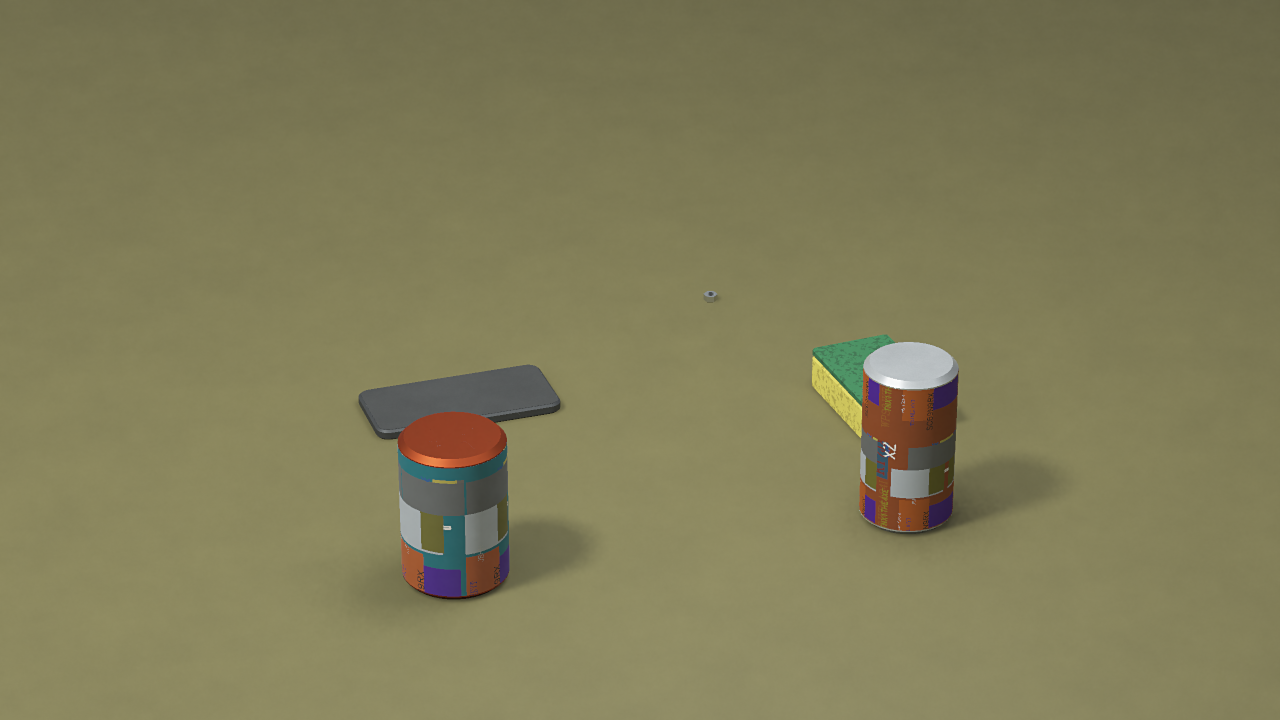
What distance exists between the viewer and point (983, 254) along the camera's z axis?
304.8 centimetres

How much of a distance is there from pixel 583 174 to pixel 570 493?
0.535 m

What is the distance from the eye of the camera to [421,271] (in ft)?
9.917

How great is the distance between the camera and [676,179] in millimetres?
3173

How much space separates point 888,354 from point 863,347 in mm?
200

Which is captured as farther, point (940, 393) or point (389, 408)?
point (389, 408)

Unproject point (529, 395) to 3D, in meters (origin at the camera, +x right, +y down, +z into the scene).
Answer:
(-0.082, 0.026, 2.823)

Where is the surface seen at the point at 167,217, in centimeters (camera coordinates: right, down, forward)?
(-38.8, -11.7, 311.0)

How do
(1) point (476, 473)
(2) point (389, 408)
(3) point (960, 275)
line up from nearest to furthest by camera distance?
(1) point (476, 473), (2) point (389, 408), (3) point (960, 275)

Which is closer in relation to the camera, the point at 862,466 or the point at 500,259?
the point at 862,466

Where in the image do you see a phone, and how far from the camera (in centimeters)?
(461,394), 282.4 centimeters

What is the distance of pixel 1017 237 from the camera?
3076mm

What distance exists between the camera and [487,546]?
8.427ft

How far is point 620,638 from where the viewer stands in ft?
8.331

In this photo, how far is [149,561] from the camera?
2628 millimetres

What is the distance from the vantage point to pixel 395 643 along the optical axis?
2534mm

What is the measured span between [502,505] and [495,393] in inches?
10.53

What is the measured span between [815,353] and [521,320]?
0.831 feet
